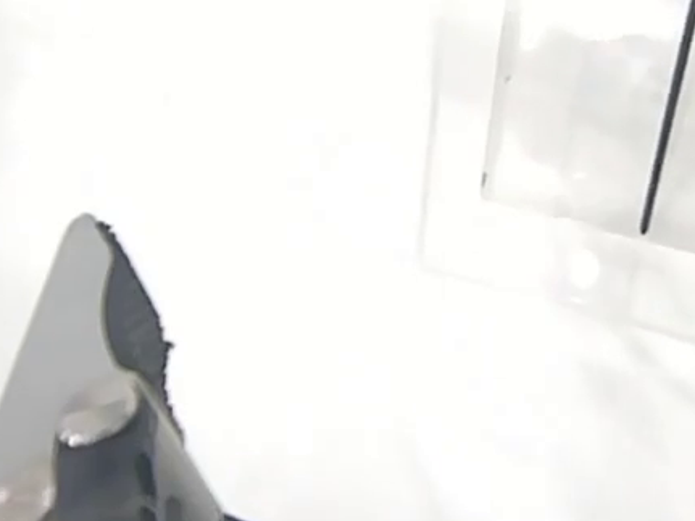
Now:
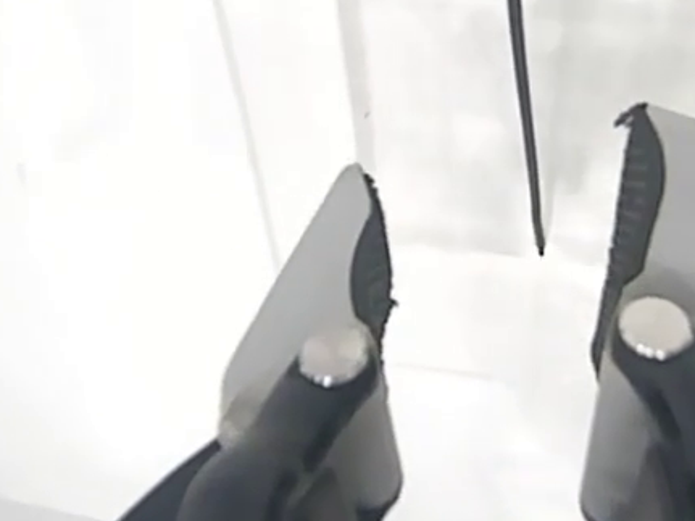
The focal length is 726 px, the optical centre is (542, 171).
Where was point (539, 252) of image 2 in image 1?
[641, 232]
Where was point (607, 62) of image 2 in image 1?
out of view
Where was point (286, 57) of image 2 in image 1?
[447, 13]
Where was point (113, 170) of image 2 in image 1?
[253, 102]
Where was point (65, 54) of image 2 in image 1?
out of view
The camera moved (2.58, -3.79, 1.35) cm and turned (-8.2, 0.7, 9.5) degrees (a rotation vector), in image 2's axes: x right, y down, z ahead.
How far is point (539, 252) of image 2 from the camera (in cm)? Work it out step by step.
Match in image 1: (641, 232)
Lens distortion: small
With the camera's turn undone = (641, 232) rotated by (8.2, -0.7, -9.5) degrees = (632, 112)
Shift in y = 112 − 252 = -140 px
Pixels from centre = 112 − 171 = -59 px
Depth = (focal length × move down − pixels from centre × move ahead) ÷ shift = (726 × (-3.79) − (-59) × 1.35) ÷ (-140) = (-2751.54 − (-79.65)) ÷ (-140) = -2671.89 ÷ (-140) = 19.1 cm
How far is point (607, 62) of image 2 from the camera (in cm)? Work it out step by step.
Match in image 1: out of view, so can't triangulate
Estimated depth ≈ 16.0 cm
